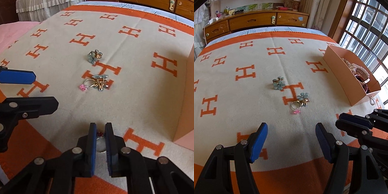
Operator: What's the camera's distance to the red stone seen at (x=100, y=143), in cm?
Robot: 11.8 cm.
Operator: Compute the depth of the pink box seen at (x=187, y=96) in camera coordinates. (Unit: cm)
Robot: 12.6 cm.
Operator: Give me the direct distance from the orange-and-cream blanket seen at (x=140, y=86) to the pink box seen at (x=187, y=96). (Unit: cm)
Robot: 6.7 cm.
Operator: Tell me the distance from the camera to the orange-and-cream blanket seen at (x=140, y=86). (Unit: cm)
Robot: 15.8 cm.
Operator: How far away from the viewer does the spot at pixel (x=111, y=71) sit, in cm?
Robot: 17.8 cm.
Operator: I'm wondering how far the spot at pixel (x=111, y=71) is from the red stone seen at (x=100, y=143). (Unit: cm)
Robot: 10.5 cm.
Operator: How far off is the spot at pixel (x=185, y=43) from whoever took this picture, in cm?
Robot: 21.2 cm.
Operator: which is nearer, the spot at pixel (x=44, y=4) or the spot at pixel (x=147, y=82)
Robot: The spot at pixel (x=147, y=82).
